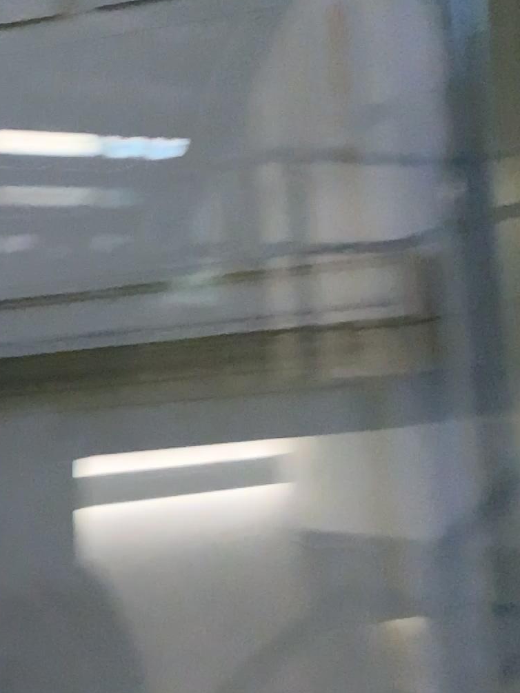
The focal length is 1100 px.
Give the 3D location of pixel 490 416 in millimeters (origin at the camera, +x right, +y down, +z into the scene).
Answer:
(300, 91, 1462)

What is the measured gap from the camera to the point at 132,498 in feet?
5.16

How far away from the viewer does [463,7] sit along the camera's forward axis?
146 centimetres

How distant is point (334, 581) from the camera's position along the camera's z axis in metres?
1.53

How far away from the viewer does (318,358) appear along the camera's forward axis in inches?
60.8

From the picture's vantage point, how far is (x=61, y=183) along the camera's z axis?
1612 mm

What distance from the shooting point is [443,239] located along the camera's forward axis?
1.48m

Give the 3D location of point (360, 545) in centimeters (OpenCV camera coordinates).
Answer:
(14, 27, 153)

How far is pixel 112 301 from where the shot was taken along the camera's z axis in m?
1.55

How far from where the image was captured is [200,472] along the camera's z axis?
155 centimetres

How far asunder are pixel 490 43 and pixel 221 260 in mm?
459

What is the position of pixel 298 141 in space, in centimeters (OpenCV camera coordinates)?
(5, -29, 156)

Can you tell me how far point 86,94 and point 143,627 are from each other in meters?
0.78

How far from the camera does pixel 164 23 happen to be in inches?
63.1
